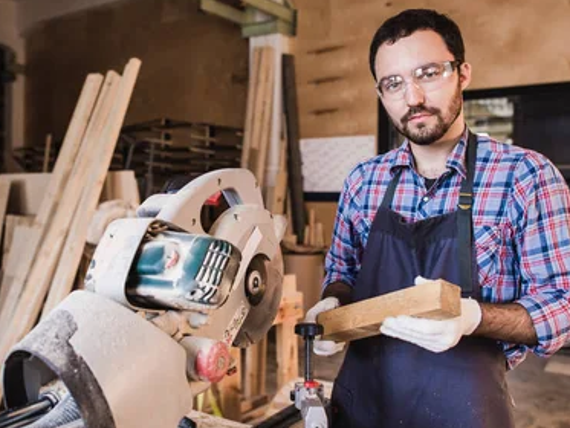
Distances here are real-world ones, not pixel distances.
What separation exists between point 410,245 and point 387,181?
0.21 meters

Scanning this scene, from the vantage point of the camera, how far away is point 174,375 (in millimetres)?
809

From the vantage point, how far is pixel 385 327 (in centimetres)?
115

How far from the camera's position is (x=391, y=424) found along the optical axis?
1.36 meters

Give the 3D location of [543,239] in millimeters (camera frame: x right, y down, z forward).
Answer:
(532, 52, 1302)

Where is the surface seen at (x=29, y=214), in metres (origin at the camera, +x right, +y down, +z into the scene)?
(-1.63, 0.00, 3.77)

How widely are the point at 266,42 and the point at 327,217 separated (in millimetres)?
1695

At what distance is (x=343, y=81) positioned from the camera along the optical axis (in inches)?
213

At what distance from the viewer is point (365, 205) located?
1.58 meters

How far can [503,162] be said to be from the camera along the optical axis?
1382mm

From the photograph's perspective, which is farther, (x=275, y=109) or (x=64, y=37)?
(x=64, y=37)

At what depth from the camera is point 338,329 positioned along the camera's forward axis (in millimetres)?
1177

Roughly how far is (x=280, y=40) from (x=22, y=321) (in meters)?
3.51

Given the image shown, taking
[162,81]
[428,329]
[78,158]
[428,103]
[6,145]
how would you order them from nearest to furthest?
[428,329]
[428,103]
[78,158]
[162,81]
[6,145]

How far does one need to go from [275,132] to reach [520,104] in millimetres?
2004

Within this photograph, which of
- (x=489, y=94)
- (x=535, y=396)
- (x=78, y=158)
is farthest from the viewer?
(x=489, y=94)

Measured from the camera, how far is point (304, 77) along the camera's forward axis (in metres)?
5.59

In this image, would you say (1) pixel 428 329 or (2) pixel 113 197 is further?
(2) pixel 113 197

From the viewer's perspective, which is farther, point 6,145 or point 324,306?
point 6,145

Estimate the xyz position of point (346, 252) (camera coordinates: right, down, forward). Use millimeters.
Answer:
(160, 103, 1628)

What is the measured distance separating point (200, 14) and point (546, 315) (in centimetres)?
566

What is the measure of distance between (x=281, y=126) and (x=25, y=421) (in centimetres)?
488

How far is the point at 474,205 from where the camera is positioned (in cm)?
137
